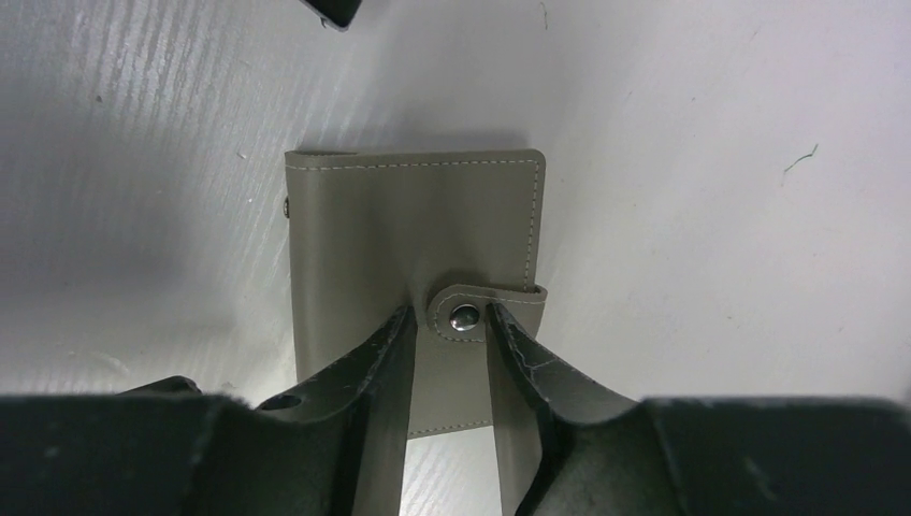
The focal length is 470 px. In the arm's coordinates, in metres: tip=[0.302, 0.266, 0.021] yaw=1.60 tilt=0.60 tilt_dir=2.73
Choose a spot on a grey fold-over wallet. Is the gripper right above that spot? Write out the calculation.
Grey fold-over wallet: pixel (416, 225)
Spot straight below the gripper: (445, 307)
Offset right in the picture ≈ -0.008 m
Offset up in the picture ≈ 0.029 m
Picture right, in the arm's axes = (cos(yaw), sin(yaw)) = (cos(1.60), sin(1.60)) = (-0.029, 1.000)
Picture up, in the arm's axes = (-sin(yaw), cos(yaw)) = (-1.000, -0.029)
Move = offset right * picture right + offset up * picture up = -0.008 * (-0.029, 1.000) + 0.029 * (-1.000, -0.029) = (-0.029, -0.009) m
Target = tip + move = (0.302, 0.266) + (-0.029, -0.009) = (0.273, 0.257) m
Length of the move = sqrt((-0.029)^2 + (-0.009)^2) = 0.030 m
Lined up (within 0.02 m)? 0.030 >= 0.02, so no
